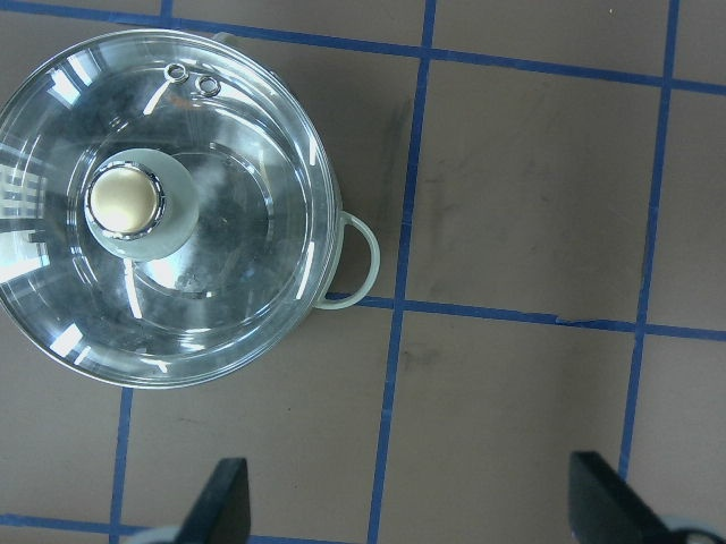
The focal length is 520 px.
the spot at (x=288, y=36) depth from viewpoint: 49 centimeters
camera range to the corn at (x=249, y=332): no corn in this image
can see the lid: yes
